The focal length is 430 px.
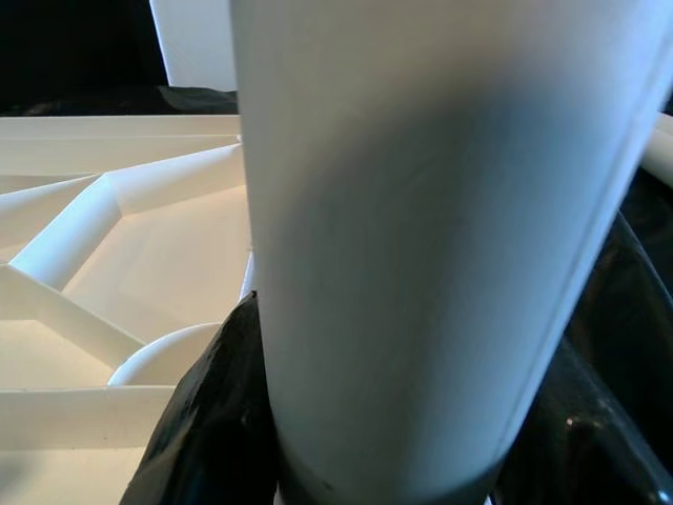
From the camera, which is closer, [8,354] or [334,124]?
[334,124]

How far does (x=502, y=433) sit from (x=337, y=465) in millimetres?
23

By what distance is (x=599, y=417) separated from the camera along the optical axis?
0.057 meters

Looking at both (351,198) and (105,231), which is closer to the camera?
(351,198)

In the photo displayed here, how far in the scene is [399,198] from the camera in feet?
0.149

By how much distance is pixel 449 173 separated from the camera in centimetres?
4.4

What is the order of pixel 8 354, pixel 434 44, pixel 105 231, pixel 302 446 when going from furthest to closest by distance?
pixel 105 231 → pixel 8 354 → pixel 302 446 → pixel 434 44

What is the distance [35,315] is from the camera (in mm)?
187

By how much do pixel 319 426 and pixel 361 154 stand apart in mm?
36

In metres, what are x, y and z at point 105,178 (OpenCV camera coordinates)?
(-0.134, -0.040, 0.246)

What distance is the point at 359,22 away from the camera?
0.129 ft

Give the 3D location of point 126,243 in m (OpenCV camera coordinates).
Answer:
(-0.115, -0.002, 0.232)

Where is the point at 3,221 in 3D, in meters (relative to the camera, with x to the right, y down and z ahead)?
(-0.181, -0.014, 0.230)

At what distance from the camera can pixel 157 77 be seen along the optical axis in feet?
1.959

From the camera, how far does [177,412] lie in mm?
61

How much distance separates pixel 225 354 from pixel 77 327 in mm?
147

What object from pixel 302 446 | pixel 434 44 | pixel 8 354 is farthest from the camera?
pixel 8 354

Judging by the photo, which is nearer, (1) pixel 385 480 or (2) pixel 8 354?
(1) pixel 385 480

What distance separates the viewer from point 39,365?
163 millimetres

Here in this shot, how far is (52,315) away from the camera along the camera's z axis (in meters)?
0.184

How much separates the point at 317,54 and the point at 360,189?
14mm

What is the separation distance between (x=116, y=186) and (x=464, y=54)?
25.5cm
